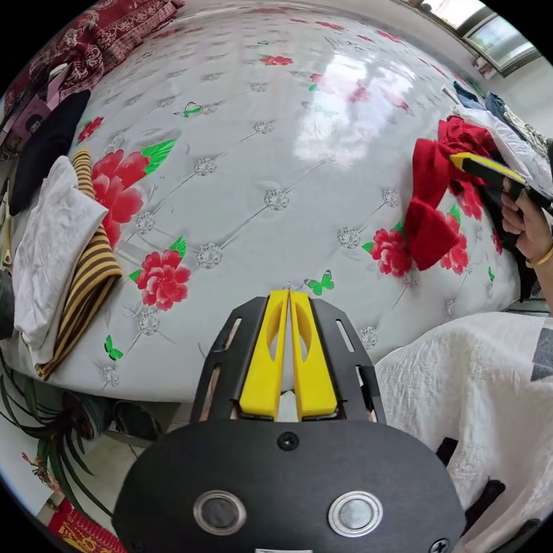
Depth-wise, the spot at x=349, y=201 or the spot at x=125, y=305: which comes first?
=> spot at x=125, y=305
What distance is the spot at x=441, y=209 from the camera at? (in centimeters) Leave out the unit.
=> 24.9
I need to know: is the spot at x=146, y=145 over 10 centimetres from the camera?
=> Yes
I'm wondering how far the spot at x=313, y=384 is from the spot at x=278, y=221. (in centimeters) Leave out the unit.
=> 19.0
Which object, the spot at x=144, y=326 or the spot at x=313, y=384, has more distance to the camera?
=> spot at x=144, y=326
How much distance separates the camera from the spot at x=278, y=221? (in centimeters) Leave out the unit.
=> 22.2
